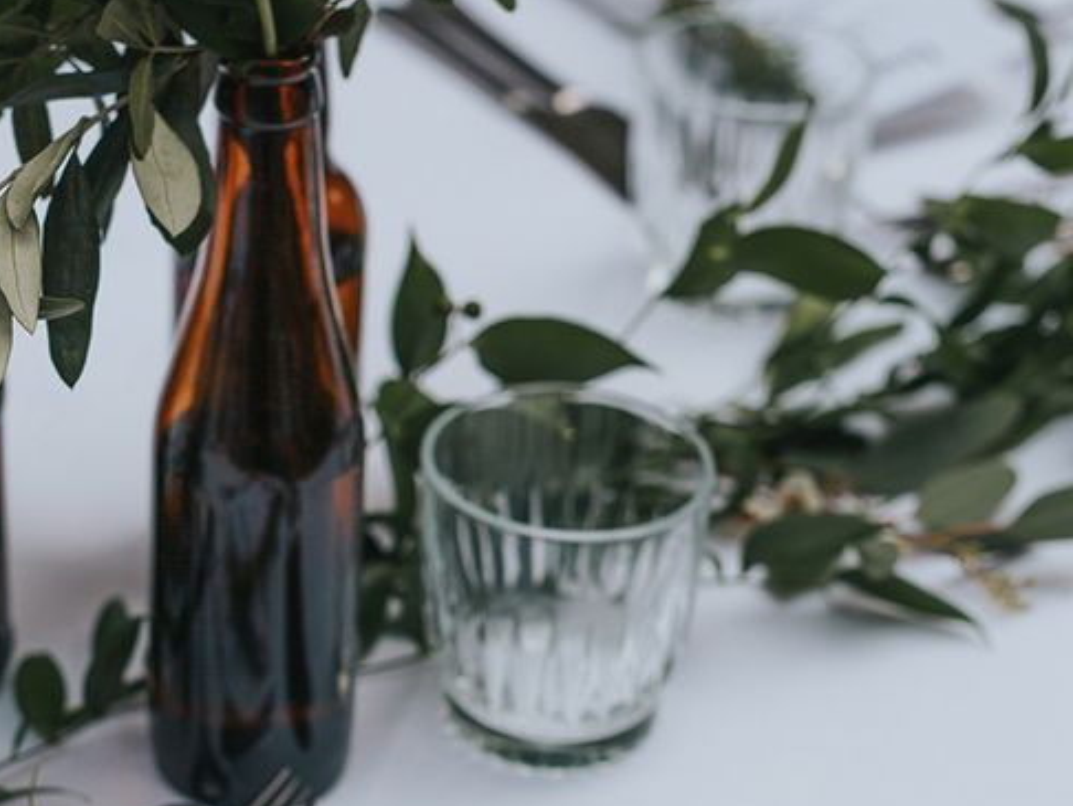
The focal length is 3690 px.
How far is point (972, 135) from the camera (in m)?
1.494
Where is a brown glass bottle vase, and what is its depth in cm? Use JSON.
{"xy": [257, 469], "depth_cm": 104.4}
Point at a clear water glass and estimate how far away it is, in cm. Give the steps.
Pixel: (561, 568)
Edge pixels: (548, 767), (570, 387)
Size in the image = sqrt((570 - 548)^2 + (767 - 387)^2) = 381 px
True size: about 11.4 cm
Depth = focal length * true size / size in the image = 3690 * 11.4 / 381 = 110.4 cm
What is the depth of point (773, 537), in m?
1.170
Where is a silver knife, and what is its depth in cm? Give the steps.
Pixel: (522, 87)
Edge pixels: (398, 5), (630, 184)
Size in the image = sqrt((630 - 398)^2 + (184 - 5)^2) = 293 px
True size: about 12.2 cm
Depth = focal length * true size / size in the image = 3690 * 12.2 / 293 = 153.6 cm
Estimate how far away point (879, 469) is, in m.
1.217
